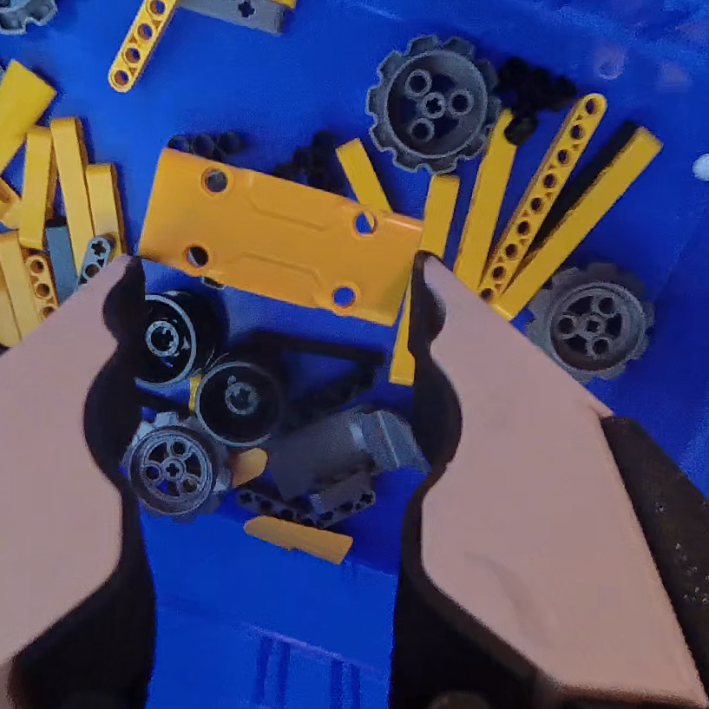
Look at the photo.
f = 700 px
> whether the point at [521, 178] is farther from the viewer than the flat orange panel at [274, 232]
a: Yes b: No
a
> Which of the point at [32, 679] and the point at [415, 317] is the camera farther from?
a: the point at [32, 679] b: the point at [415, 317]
b
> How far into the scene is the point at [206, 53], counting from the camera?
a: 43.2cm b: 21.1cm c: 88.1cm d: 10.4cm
b
